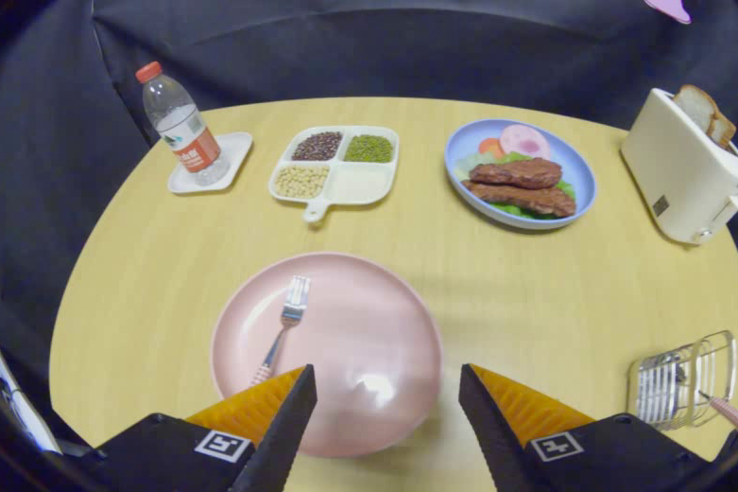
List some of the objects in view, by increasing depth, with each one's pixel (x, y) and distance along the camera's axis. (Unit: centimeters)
pink plate: [372, 344], 25.6 cm
plastic water bottle: [174, 114], 26.9 cm
silver fork: [296, 300], 28.1 cm
grilled steak: [555, 202], 30.9 cm
grilled steak: [536, 173], 33.0 cm
white divided dish: [351, 184], 36.6 cm
blue plate: [465, 141], 40.4 cm
white divided dish: [234, 147], 42.7 cm

